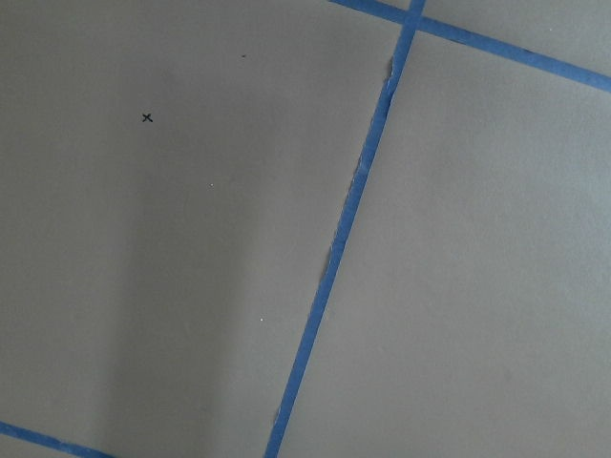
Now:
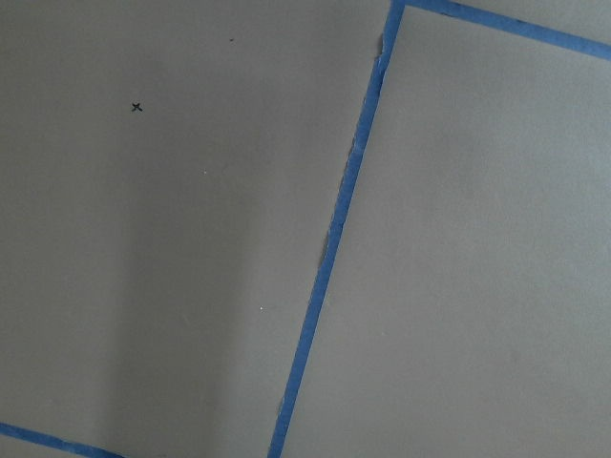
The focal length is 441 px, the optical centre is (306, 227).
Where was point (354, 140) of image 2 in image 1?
[360, 160]
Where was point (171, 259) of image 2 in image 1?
[175, 268]
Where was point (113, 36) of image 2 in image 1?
[126, 47]
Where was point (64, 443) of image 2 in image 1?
[62, 443]
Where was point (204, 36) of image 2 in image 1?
[217, 51]
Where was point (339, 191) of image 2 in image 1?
[343, 208]
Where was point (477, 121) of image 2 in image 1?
[481, 146]
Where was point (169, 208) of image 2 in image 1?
[175, 218]
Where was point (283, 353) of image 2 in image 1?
[281, 364]
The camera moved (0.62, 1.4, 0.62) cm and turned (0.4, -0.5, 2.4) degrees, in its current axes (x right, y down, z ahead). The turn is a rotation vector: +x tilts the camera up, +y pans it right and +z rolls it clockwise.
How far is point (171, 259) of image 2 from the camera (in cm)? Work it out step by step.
Match in image 1: (175, 268)
Lens distortion: small
Without the rotation = (175, 268) rotated by (-0.4, 0.5, -2.4) degrees = (181, 276)
Disparity in y = 276 - 259 = 17 px
Pixels from centre = 276 - 227 = 49 px
Depth = (focal length * move down - pixels from centre * move ahead) / disparity = (441 * 1.4 - 49 * 0.62) / 17 = (617.4 - 30.38) / 17 = 587.02 / 17 = 34.5 cm
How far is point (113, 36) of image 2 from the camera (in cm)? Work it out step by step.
Match in image 1: (126, 47)
Lens distortion: small
Without the rotation = (126, 47) rotated by (-0.4, 0.5, -2.4) degrees = (124, 59)
Disparity in y = 59 - 36 = 23 px
Pixels from centre = 59 - 227 = -168 px
Depth = (focal length * move down - pixels from centre * move ahead) / disparity = (441 * 1.4 - (-168) * 0.62) / 23 = (617.4 - (-104.16)) / 23 = 721.56 / 23 = 31.4 cm
